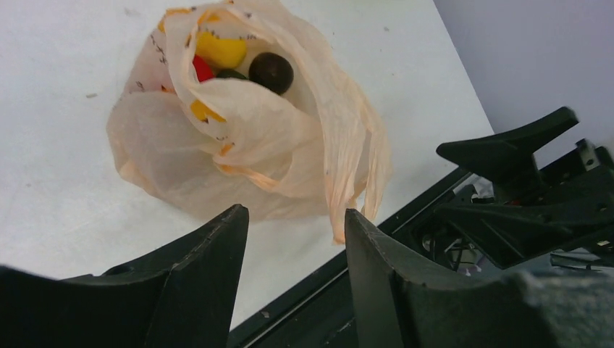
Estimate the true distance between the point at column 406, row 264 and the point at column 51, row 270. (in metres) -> Roughly 0.407 metres.
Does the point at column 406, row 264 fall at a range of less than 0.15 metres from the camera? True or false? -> True.
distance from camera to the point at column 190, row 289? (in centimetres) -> Roughly 8.0 centimetres.
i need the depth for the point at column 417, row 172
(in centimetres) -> Roughly 60.0 centimetres.
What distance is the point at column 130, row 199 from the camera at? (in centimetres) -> Roughly 38.4 centimetres.
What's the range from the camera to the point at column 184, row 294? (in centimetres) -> Roughly 7.6 centimetres.
